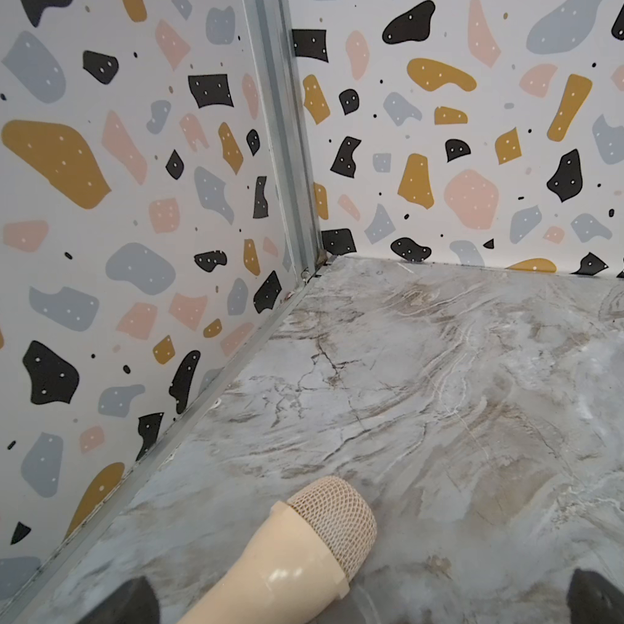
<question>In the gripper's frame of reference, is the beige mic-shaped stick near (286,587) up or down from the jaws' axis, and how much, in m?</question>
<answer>You'd move 0.06 m down.</answer>
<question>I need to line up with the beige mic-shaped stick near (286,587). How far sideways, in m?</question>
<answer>Just about 0.03 m left.</answer>
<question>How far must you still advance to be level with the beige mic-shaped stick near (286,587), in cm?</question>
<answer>Still 5 cm.</answer>
